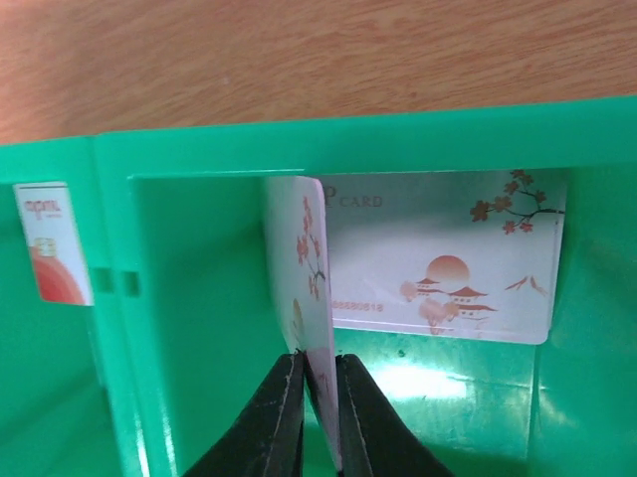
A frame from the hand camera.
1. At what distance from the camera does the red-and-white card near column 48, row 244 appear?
0.175 m.
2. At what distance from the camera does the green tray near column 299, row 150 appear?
0.071 m.
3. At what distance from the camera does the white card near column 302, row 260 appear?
0.089 m.
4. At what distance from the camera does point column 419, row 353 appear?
0.155 m.
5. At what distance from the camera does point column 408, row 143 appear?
0.065 m.
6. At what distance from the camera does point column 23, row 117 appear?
0.195 m.
